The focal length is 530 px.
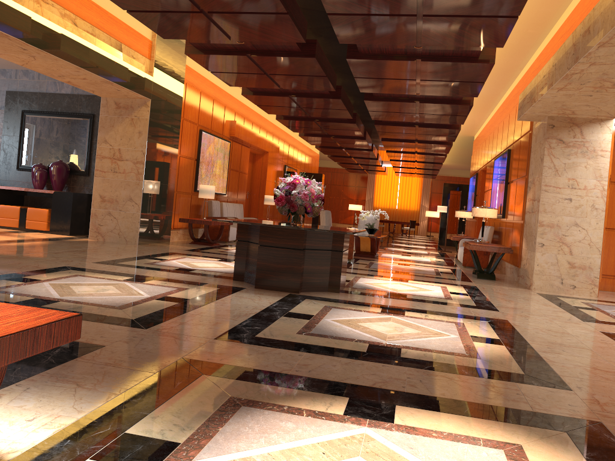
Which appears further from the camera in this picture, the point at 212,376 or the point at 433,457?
the point at 212,376

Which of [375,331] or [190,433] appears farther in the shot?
[375,331]

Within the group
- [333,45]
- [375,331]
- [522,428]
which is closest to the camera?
[522,428]

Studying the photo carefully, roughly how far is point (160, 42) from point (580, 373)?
29.8 ft

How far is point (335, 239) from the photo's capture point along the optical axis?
6258 millimetres

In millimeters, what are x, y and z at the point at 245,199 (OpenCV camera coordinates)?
(-2024, -314, 17332)

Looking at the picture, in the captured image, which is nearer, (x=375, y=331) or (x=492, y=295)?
(x=375, y=331)

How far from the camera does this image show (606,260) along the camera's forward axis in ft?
29.9

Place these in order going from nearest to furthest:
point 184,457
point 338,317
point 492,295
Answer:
point 184,457, point 338,317, point 492,295

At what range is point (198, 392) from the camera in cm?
262

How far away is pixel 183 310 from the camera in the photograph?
14.7 ft

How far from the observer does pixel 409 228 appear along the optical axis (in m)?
27.3

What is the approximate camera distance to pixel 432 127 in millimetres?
13470

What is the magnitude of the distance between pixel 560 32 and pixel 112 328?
743cm

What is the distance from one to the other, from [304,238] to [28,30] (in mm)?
4458

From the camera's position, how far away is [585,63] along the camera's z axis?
5.61 meters

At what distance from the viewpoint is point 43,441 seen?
6.47 feet

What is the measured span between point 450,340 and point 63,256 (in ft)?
17.9

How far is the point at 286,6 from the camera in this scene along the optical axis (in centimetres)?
632

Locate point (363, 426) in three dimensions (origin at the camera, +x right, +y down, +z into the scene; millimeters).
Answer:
(251, 973, 2383)

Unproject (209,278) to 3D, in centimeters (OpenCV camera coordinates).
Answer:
(-119, 85, 647)

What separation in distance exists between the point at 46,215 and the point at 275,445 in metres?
9.99

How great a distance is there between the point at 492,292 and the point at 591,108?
2.97 meters
